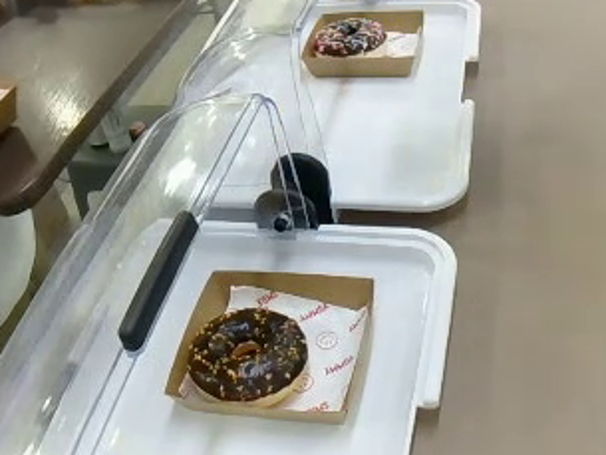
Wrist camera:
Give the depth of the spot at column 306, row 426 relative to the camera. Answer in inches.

~20.2 inches

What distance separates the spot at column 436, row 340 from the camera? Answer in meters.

~0.532 meters

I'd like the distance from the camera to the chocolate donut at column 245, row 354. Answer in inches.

~21.4 inches

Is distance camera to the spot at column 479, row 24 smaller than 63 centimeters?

No

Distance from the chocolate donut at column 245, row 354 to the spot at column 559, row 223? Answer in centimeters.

~31.6 centimeters

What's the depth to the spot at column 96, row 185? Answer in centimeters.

~179.3 centimeters

